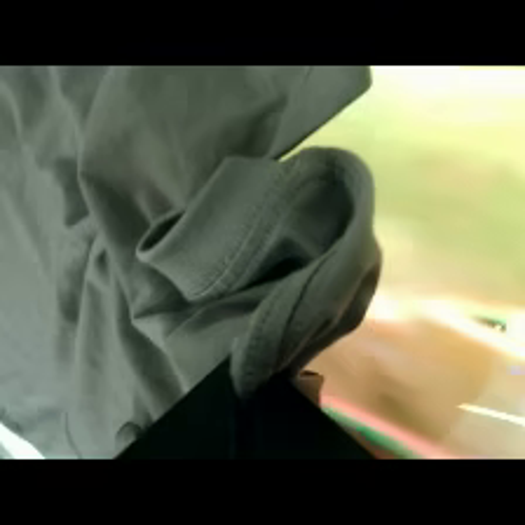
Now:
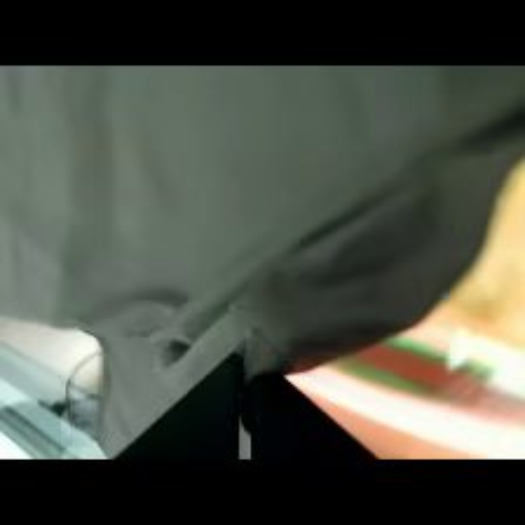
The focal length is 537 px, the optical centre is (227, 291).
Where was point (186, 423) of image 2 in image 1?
on the gripper
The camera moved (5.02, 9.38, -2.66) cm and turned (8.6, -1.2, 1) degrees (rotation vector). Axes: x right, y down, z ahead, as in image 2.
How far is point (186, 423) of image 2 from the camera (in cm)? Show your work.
In image 1: it moves with the camera, so can't triangulate
Estimated depth ≈ 11.6 cm
